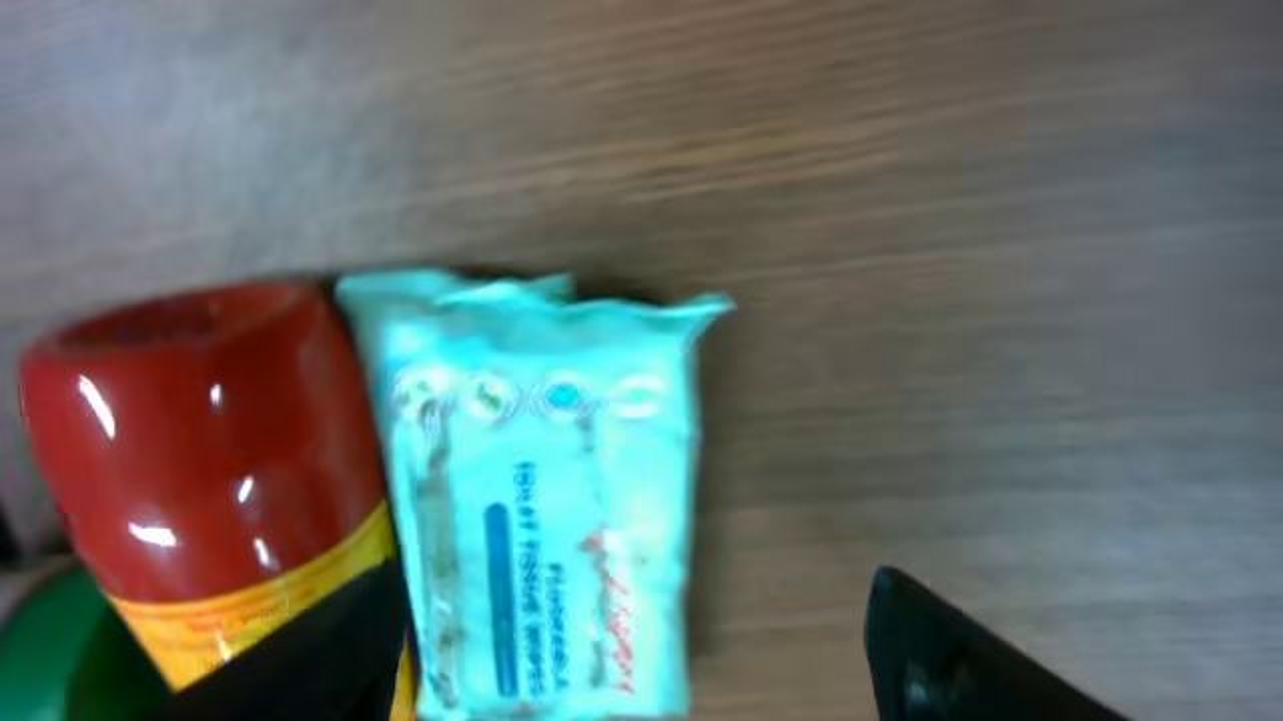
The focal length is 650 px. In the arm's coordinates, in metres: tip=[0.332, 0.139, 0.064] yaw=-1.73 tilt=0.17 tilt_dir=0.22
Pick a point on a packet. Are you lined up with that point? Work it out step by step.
Packet: pixel (532, 387)
Where the gripper would land: (650, 458)
Gap right in the image ≈ -0.024 m
Gap up in the image ≈ 0.017 m
Image right, in the arm's axes = (cos(yaw), sin(yaw)) = (cos(-1.73), sin(-1.73)) = (-0.159, -0.987)
Image up, in the arm's axes = (-sin(yaw), cos(yaw)) = (0.987, -0.159)
Move = gap right · image right + gap up · image up = -0.024 · (-0.159, -0.987) + 0.017 · (0.987, -0.159) = (0.021, 0.021) m
Target = tip + move = (0.332, 0.139) + (0.021, 0.021) = (0.353, 0.160) m
Length of the move = √(0.021² + 0.021²) = 0.030 m
Lined up (within 0.02 m)? 0.030 ≥ 0.02, so no
